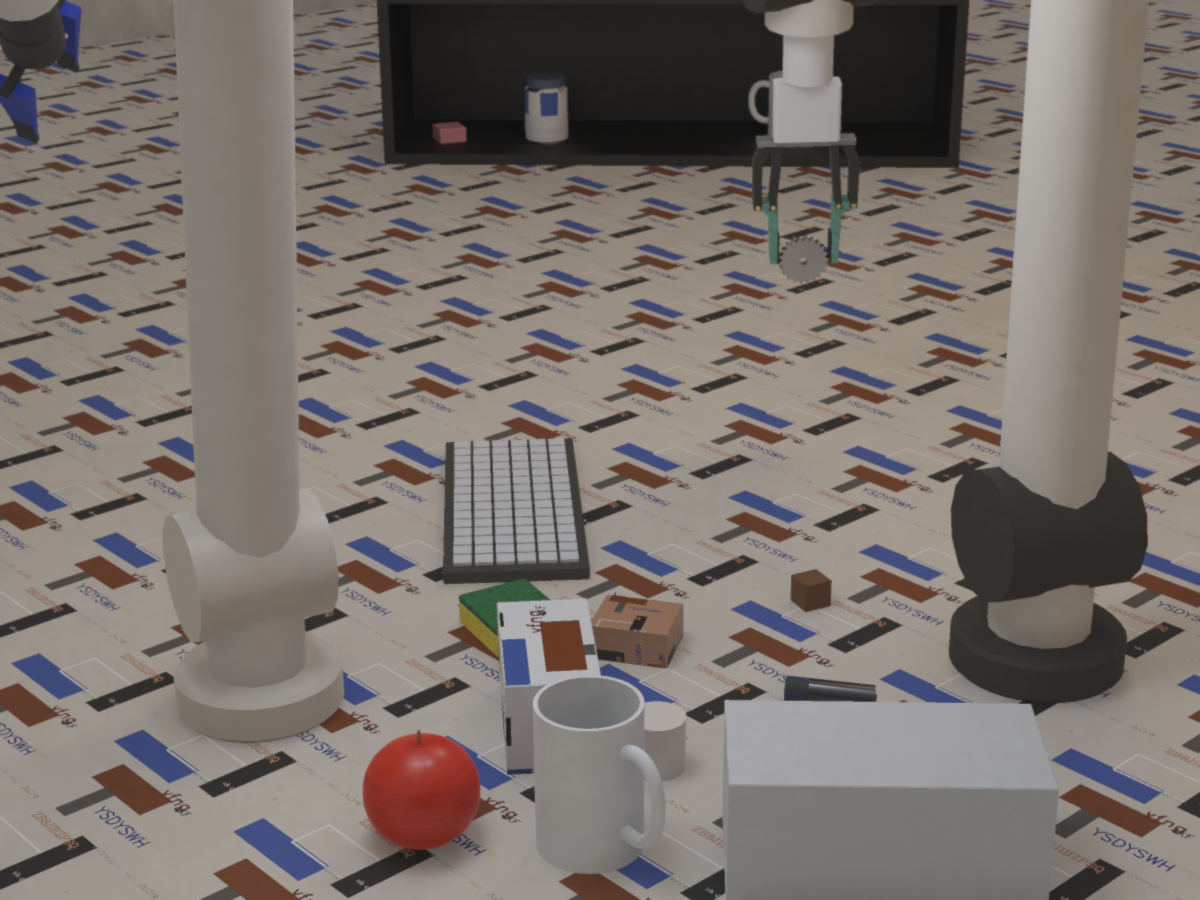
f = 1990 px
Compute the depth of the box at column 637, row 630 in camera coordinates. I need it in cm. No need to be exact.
Estimated at 161 cm.
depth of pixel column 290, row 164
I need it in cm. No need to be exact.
Pixel column 290, row 164 sits about 135 cm away.
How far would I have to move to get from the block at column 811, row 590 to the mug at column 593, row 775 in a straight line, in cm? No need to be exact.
The distance is about 43 cm.
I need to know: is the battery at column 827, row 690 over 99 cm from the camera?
Yep.
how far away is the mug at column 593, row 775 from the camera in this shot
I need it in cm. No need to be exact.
The depth is 133 cm.
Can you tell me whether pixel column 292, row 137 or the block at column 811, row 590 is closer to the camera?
It looks like pixel column 292, row 137 is nearer.
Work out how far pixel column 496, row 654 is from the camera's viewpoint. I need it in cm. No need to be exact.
The camera is 164 cm from pixel column 496, row 654.
